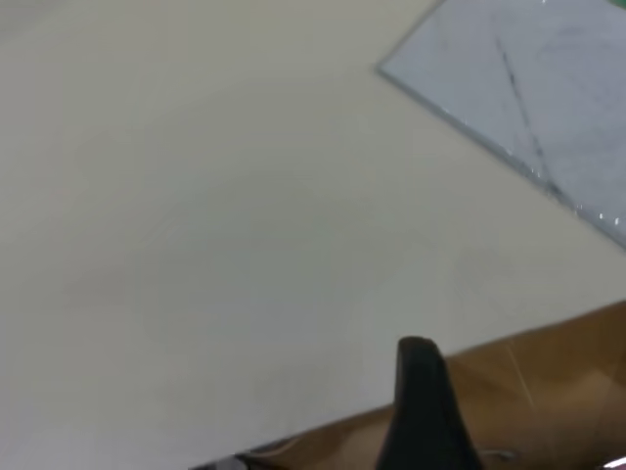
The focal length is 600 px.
Operator: Answer this for the image: the spot at pixel x=275, y=132 closer to the camera than the spot at pixel x=103, y=393?
Robot: No.
Operator: Which one's nearer, the spot at pixel x=14, y=141 or the spot at pixel x=231, y=424?
Robot: The spot at pixel x=231, y=424.
Operator: Distance of the spot at pixel x=401, y=233 from the lens?
Robot: 561 millimeters.
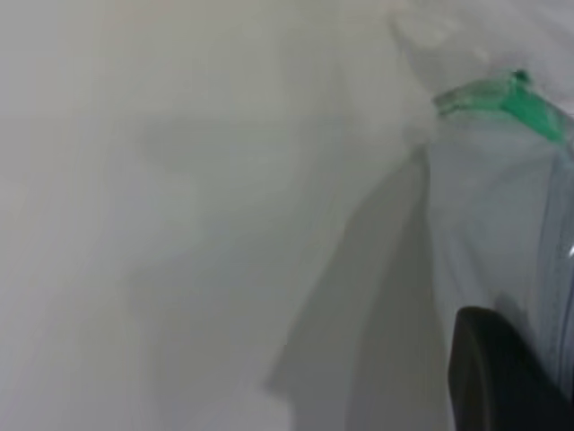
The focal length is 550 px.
Operator: Distance of the spot at pixel x=10, y=396 from the lens?
Robot: 264 millimeters.
